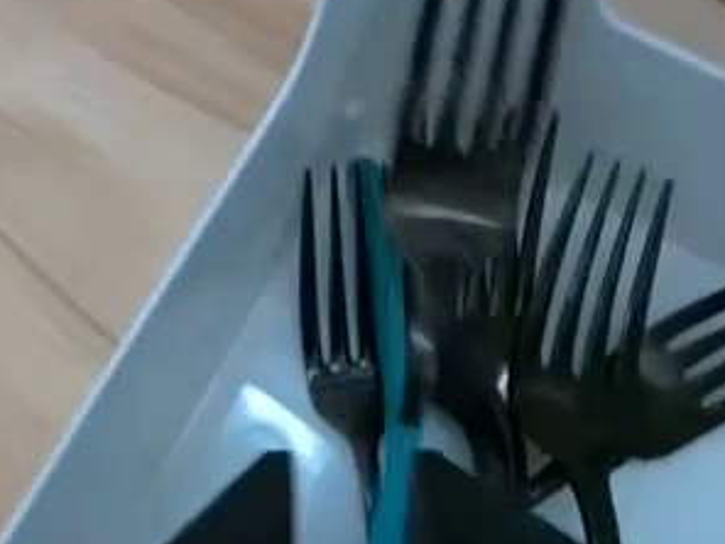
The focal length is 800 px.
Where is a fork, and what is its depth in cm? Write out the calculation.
Position in the image: (564, 390)
Edges: (515, 347), (639, 363)
Span in pixels = sqrt((639 - 515)**2 + (363 - 347)**2) = 125 px
Real span ~ 2.6 cm
Depth = focal length * real span / span in pixels = 800 * 2.6 / 125 = 16.6 cm
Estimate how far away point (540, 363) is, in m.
0.16
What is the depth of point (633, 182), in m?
0.17
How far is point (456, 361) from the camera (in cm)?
15.7
